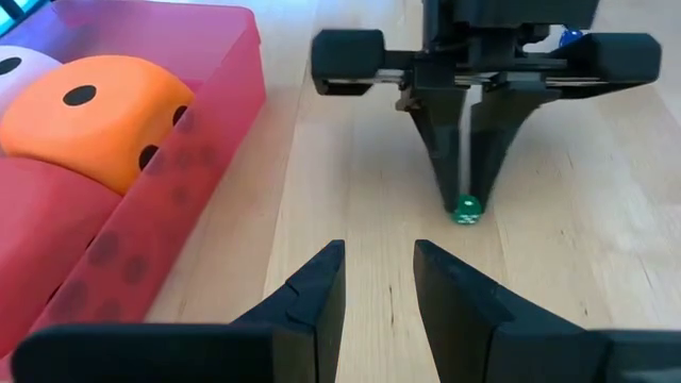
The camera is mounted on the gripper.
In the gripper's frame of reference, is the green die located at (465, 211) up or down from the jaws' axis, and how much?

2.6 centimeters down

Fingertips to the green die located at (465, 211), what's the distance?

12.3 centimeters

